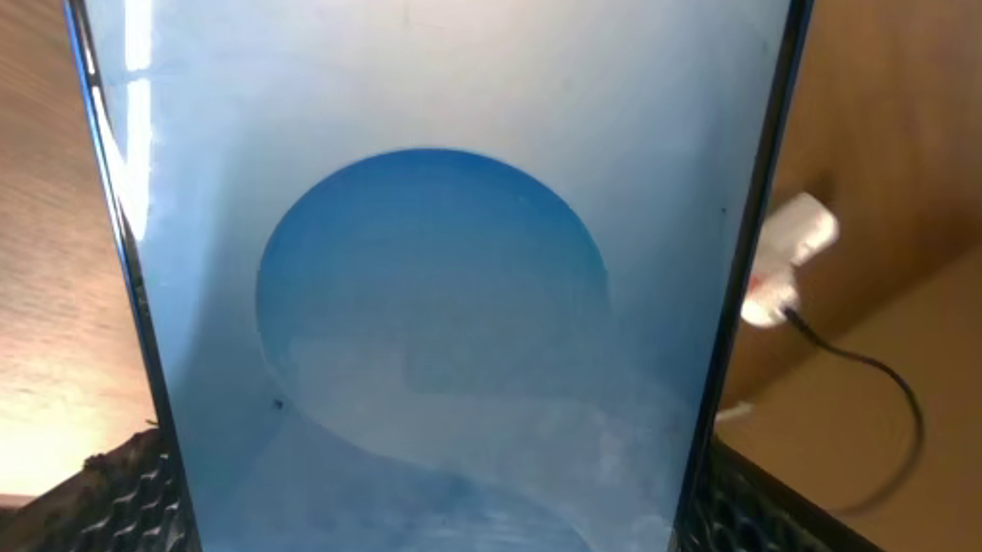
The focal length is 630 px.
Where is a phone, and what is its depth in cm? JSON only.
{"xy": [438, 95], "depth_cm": 6.9}
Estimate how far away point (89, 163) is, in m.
0.266
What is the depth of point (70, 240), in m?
0.289
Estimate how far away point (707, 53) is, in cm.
6.5
